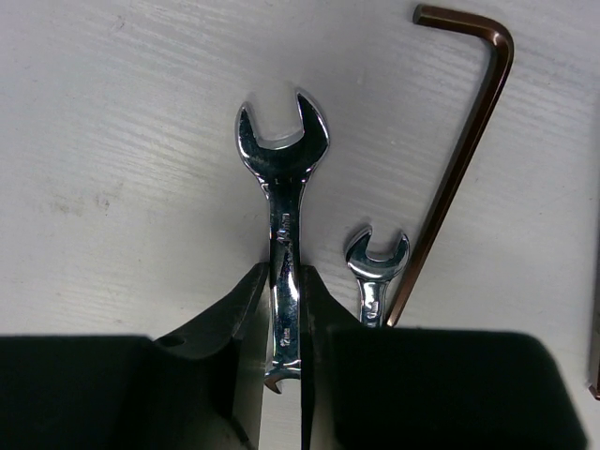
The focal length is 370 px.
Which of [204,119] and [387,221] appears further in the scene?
[387,221]

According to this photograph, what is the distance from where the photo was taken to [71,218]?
13.4cm

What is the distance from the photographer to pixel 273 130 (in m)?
0.116

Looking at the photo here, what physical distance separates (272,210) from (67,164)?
7.0 cm

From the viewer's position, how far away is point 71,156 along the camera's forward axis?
12.0cm

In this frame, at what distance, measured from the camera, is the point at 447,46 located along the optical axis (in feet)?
0.337

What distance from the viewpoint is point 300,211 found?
0.432 ft

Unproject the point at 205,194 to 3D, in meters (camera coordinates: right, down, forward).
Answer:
(-0.032, -0.013, 0.129)

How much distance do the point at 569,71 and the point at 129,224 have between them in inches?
5.98

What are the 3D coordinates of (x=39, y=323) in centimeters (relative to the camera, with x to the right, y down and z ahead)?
(-11.7, 4.2, 16.5)

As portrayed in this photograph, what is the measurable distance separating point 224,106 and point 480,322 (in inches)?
5.66

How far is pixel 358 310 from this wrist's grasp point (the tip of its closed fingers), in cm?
3.9

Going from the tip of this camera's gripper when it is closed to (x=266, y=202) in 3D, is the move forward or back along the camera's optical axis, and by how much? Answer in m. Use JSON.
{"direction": "back", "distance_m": 0.019}

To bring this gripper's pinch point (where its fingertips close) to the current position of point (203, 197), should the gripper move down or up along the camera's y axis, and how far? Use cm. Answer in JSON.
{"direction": "up", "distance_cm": 2.9}

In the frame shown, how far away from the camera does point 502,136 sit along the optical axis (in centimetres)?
11.8

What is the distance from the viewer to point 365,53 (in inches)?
4.08

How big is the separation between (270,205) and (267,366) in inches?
3.52

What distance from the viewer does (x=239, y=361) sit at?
7.2 centimetres

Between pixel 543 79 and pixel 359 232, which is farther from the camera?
pixel 359 232

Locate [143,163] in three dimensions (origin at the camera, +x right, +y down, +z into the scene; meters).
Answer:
(-0.051, -0.023, 0.122)

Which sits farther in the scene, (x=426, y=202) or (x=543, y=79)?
(x=426, y=202)

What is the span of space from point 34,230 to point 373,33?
0.449 feet

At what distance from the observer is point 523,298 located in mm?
159

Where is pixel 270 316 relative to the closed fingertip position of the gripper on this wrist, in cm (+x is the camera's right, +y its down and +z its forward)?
(-0.6, 1.9, 0.5)

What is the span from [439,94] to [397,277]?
0.240 ft
